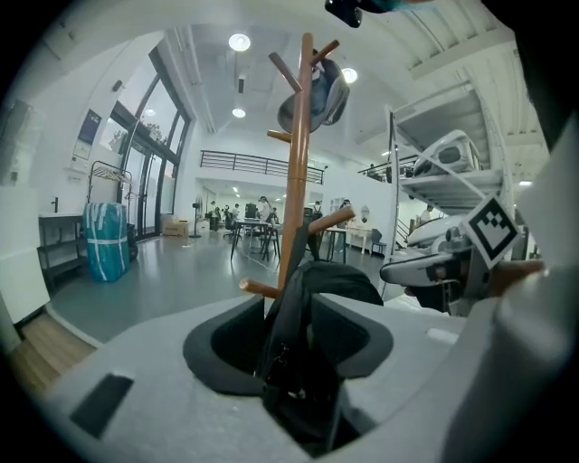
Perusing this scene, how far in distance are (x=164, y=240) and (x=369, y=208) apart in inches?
248.85

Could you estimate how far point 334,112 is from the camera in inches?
9.97

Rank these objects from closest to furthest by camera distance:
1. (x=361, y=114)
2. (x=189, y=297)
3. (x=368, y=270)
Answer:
(x=189, y=297) → (x=368, y=270) → (x=361, y=114)

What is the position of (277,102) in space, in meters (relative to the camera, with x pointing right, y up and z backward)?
(-0.446, 4.565, -3.847)

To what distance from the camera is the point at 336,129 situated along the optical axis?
459.3cm

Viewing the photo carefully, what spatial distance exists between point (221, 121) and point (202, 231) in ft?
15.015

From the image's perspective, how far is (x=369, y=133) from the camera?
4.375m

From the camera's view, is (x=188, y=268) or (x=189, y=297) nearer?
(x=189, y=297)

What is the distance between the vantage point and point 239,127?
4964mm

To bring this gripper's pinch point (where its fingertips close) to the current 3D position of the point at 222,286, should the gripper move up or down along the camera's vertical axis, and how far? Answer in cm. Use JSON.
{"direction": "down", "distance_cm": 64.6}

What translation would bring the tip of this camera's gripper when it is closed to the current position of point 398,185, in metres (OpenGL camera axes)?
(0.615, 0.305, -0.533)

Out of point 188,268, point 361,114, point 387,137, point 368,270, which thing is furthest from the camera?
point 387,137

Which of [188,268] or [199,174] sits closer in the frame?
[188,268]

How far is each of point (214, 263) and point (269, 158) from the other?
5.219 meters

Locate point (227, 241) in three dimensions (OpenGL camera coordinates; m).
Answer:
(-1.811, -0.361, -3.771)

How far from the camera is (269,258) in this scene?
274.9 cm

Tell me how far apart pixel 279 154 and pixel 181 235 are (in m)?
5.174

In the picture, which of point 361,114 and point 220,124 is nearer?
point 361,114

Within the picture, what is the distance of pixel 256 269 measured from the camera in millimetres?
2160

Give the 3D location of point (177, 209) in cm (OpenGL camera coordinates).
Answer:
(-383.4, 69.3, -389.5)

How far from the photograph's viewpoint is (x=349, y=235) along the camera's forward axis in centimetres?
460.0

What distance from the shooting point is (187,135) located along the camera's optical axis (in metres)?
3.675

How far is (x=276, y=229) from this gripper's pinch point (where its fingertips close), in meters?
2.561

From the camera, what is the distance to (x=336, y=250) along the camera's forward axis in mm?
3461

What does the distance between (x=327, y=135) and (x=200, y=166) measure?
17.887 feet

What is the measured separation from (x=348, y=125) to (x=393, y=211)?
555.6 cm

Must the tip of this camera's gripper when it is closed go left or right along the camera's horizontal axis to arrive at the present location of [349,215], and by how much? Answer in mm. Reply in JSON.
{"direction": "right", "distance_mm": 68}
